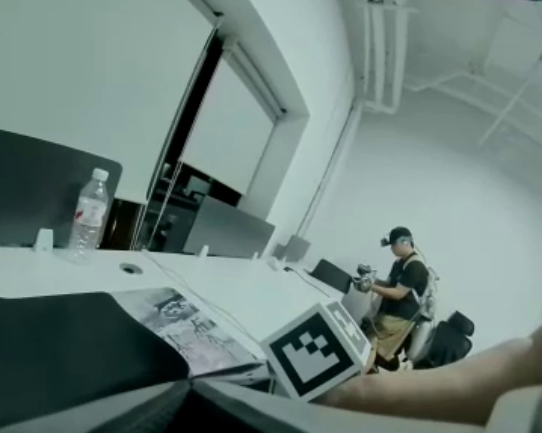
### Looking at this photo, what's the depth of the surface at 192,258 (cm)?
The depth at the surface at 192,258 is 85.5 cm.

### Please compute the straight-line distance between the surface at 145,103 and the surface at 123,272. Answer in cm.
The distance from the surface at 145,103 to the surface at 123,272 is 59.1 cm.

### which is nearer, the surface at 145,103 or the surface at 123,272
Of the surface at 145,103 and the surface at 123,272, the shallower in depth is the surface at 123,272.

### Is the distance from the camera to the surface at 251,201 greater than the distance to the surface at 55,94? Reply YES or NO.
YES

